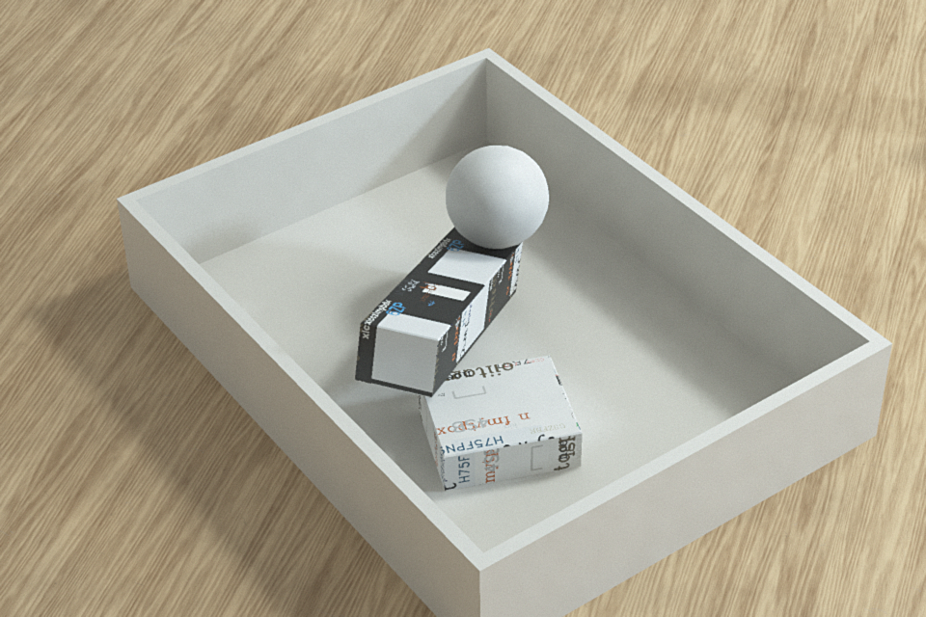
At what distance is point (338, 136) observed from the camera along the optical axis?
131.9 centimetres

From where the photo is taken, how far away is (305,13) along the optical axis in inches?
61.21

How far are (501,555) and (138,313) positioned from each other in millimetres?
379

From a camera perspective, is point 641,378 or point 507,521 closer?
point 507,521

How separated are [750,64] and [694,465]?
0.52 metres

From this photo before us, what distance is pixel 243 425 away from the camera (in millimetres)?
1187

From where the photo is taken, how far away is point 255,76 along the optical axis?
1.49 metres

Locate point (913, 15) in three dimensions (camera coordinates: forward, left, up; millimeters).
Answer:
(1541, -363, 236)

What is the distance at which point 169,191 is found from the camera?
1254mm

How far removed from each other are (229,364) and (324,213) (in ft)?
0.63

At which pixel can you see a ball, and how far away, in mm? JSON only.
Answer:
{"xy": [497, 197], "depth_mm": 1202}

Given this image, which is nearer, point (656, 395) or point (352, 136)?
point (656, 395)

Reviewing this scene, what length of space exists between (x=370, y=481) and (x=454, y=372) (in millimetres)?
128

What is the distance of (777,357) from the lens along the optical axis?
1211 millimetres

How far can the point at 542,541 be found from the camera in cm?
101.3

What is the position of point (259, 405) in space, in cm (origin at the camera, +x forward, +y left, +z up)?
(117.1, 12.4, -5.9)

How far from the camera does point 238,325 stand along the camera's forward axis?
114.7 cm
